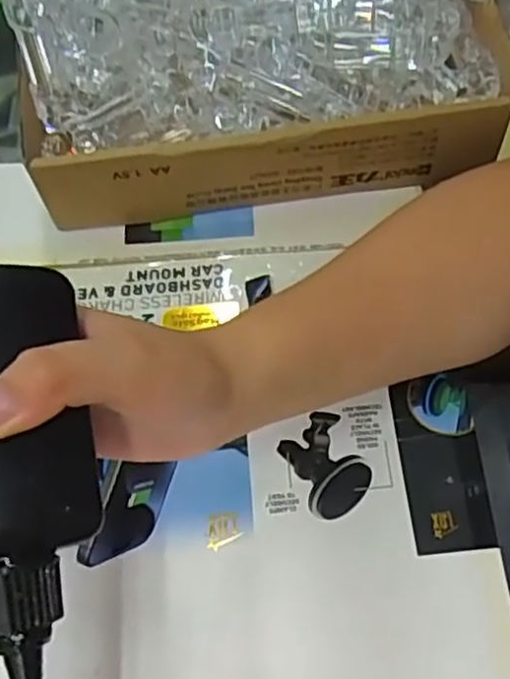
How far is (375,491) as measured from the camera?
349 mm

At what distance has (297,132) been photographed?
0.390 metres

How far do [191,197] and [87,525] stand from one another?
24.5 centimetres

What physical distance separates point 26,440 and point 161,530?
144 millimetres

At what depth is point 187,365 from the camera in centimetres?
25.2

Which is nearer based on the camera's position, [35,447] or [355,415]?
[35,447]

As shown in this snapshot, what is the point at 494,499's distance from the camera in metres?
0.482

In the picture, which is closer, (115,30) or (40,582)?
(40,582)

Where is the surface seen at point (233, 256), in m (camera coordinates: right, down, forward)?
(-0.012, -0.049, 0.423)

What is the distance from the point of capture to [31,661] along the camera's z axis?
8.34 inches

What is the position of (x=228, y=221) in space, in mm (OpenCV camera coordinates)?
(-15, -71, 437)

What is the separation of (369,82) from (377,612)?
292 millimetres

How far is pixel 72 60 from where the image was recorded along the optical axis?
423 millimetres

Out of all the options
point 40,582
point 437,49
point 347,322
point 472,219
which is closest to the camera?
point 40,582

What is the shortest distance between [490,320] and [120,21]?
0.267 m

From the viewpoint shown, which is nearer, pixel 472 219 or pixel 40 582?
pixel 40 582

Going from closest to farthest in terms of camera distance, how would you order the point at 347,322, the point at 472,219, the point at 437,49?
1. the point at 347,322
2. the point at 472,219
3. the point at 437,49

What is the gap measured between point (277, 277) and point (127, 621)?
202 mm

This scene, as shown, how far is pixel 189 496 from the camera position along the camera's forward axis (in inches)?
14.00

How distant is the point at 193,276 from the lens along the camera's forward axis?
1.376 ft

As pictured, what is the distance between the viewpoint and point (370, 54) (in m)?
0.418

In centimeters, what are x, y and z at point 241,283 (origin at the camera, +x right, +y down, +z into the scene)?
(-0.7, -3.2, 41.6)

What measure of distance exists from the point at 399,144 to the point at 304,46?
7.6cm
